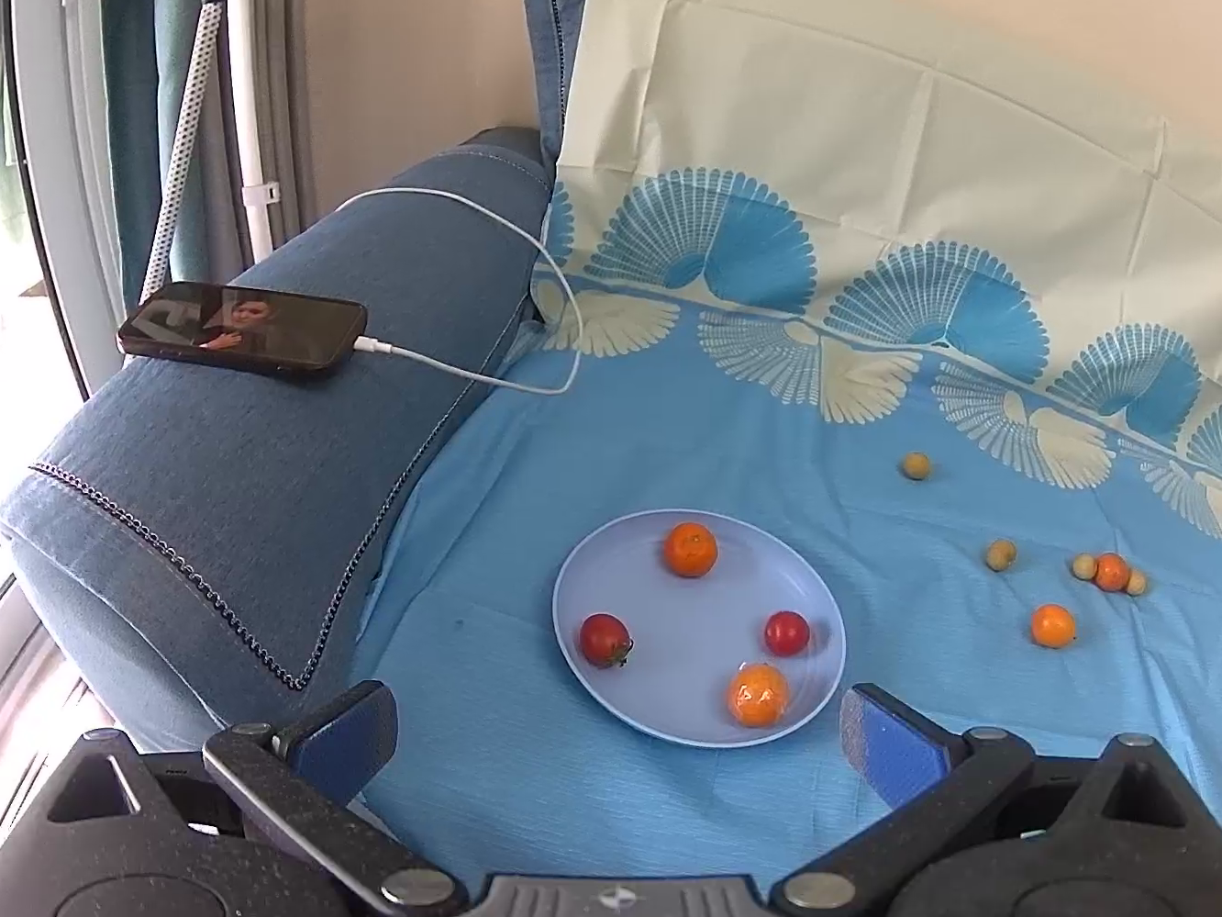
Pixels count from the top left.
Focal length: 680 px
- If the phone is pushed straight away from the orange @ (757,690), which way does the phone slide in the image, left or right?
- left
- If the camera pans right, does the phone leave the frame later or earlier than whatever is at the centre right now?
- earlier
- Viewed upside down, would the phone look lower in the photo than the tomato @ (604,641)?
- yes
